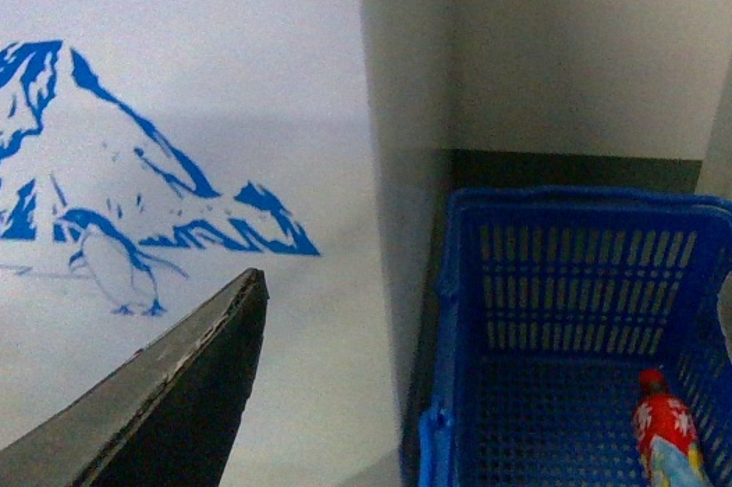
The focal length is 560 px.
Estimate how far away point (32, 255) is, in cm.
35.4
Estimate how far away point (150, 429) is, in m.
0.067
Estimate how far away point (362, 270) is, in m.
0.353
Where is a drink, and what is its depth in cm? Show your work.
Pixel: (668, 438)
Endpoints: (638, 444), (694, 427)
Size in the image = √((694 − 638)² + (444 − 427)²) = 59 px
Actual size ≈ 6.4 cm
Distance = focal length × actual size / size in the image = 560 × 6.4 / 59 = 60.7 cm
